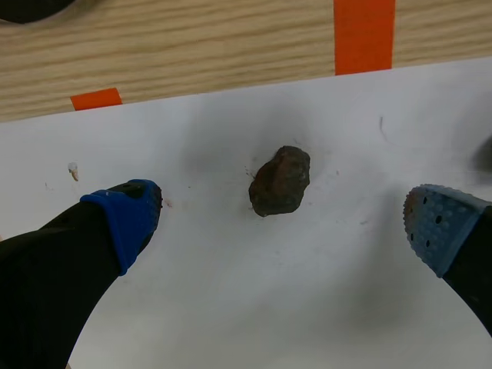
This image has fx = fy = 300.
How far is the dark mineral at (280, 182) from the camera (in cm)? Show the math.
Real size ≈ 2.9 cm
Edges: (264, 216), (298, 148)
Apparent size = √((298 - 264)² + (216 - 148)²) = 76 px
Distance = focal length · real size / apparent size = 300 · 2.9 / 76 = 11.4 cm
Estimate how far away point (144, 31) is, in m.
0.107
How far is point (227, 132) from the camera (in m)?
0.121
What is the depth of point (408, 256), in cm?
14.2
